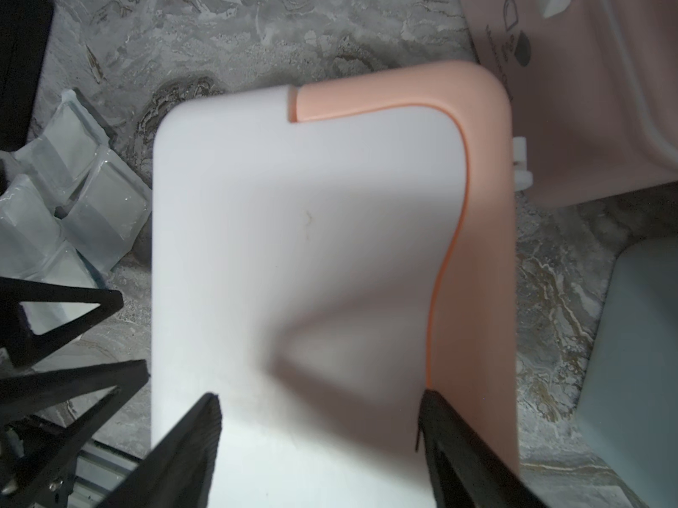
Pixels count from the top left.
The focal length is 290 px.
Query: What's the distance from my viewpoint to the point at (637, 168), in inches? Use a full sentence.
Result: The point at (637, 168) lies at roughly 5.2 in from the camera.
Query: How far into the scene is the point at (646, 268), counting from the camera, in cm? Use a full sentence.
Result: In this image, the depth of the point at (646, 268) is roughly 20.3 cm.
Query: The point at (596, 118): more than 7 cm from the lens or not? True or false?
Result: true
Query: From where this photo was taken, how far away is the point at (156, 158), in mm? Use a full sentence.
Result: The distance between the lens and the point at (156, 158) is 127 mm.
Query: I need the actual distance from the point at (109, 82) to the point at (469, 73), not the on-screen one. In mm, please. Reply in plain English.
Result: Straight-line distance, the point at (109, 82) to the point at (469, 73): 402 mm.
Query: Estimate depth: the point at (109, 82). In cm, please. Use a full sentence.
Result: The depth of the point at (109, 82) is 31.5 cm.
